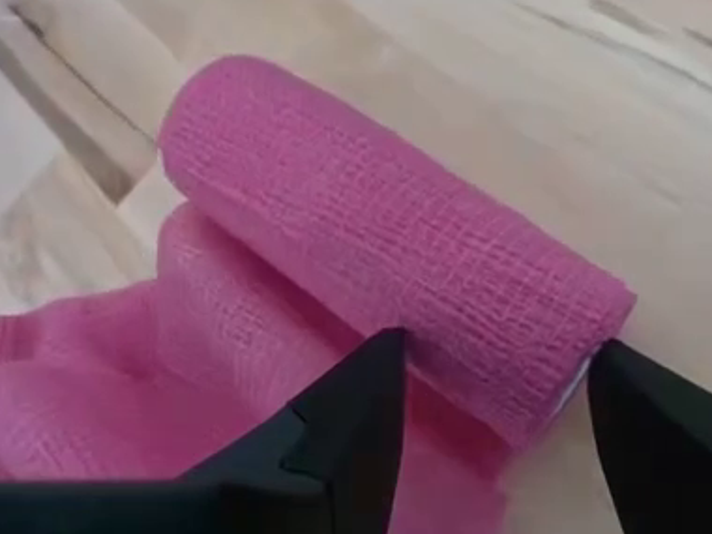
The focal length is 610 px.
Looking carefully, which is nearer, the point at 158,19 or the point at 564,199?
the point at 564,199

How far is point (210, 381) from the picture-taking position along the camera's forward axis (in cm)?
14.2

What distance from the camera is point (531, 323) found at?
9.6 cm

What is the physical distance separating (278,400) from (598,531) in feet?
0.231

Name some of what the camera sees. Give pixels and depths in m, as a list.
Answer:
- roll (388,238): 0.109 m

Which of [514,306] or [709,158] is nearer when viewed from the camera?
[514,306]

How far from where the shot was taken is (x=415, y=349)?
0.358ft

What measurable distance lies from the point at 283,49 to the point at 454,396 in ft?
0.377

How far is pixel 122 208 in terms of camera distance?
185mm

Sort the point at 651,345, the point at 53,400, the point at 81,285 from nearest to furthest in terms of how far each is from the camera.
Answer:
the point at 651,345
the point at 53,400
the point at 81,285

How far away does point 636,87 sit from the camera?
134 millimetres

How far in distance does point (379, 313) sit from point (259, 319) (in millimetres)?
33

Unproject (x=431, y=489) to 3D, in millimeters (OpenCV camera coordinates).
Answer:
(15, 43, 116)

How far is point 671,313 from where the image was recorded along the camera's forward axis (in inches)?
4.76

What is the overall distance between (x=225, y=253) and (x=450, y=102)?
66 mm

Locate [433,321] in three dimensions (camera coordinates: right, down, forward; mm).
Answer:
(14, 9, 104)

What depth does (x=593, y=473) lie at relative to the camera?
0.121 m

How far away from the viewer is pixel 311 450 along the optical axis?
0.215 ft
